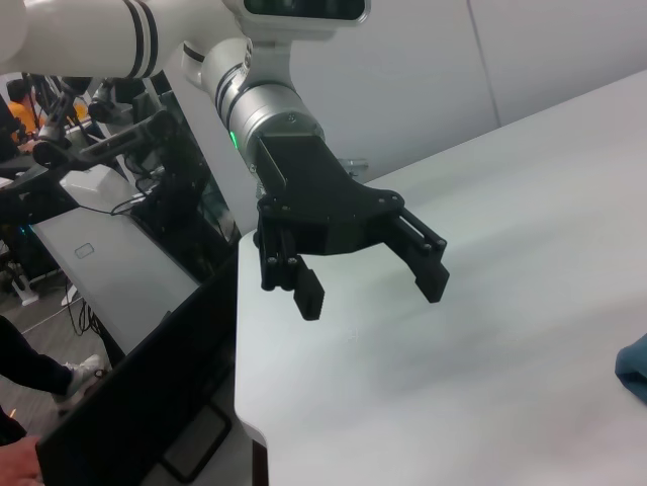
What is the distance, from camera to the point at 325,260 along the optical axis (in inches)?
24.83

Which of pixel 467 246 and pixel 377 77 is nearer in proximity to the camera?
pixel 467 246

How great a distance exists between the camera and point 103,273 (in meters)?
1.79

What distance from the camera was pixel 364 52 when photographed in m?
0.81

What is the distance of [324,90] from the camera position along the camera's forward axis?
2.680 ft

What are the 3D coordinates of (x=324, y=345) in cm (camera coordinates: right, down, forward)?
(-0.4, 8.0, 48.3)

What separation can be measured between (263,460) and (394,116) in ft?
1.83

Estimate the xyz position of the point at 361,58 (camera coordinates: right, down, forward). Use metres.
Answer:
(0.042, -0.246, 0.809)

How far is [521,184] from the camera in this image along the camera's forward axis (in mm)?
616

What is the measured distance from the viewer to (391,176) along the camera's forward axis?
0.79 metres

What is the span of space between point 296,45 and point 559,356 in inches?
22.04

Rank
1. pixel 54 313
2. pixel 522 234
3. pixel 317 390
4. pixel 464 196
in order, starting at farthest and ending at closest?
pixel 54 313, pixel 464 196, pixel 522 234, pixel 317 390

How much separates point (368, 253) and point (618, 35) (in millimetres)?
495

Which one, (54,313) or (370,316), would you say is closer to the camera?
(370,316)

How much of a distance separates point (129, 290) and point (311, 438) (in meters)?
1.54

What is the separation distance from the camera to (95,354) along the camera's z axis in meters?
2.36

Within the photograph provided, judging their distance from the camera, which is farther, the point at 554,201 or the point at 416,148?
the point at 416,148

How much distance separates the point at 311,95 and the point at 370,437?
548mm

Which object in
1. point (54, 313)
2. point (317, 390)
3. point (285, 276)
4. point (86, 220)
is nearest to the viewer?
point (285, 276)

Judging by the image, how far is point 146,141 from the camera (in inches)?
60.11

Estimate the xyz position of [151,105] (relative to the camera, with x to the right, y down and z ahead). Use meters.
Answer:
(-0.442, -0.345, 1.531)

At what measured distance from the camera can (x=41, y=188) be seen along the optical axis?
67.35 inches

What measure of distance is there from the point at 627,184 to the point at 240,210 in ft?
1.57
